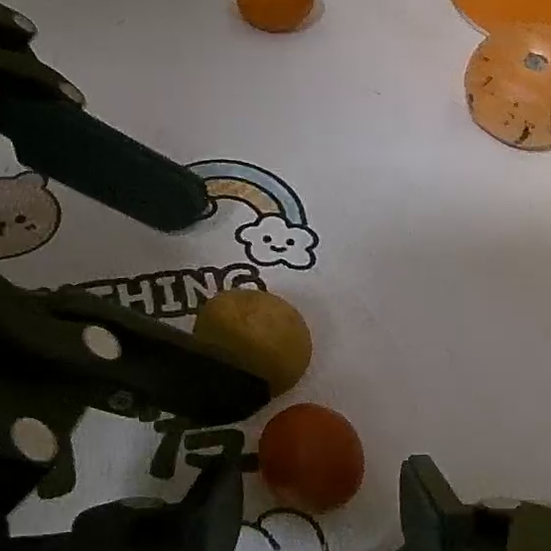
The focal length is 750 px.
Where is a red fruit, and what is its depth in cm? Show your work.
Position in the image: (310, 456)
Edges: (310, 402), (310, 516)
Apparent span = 516 − 402 = 114 px
True span ≈ 2.6 cm
Depth = focal length × true span / apparent span = 750 × 2.6 / 114 = 17.1 cm
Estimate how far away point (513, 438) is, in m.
0.194
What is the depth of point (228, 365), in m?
0.145
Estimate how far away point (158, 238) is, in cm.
20.8
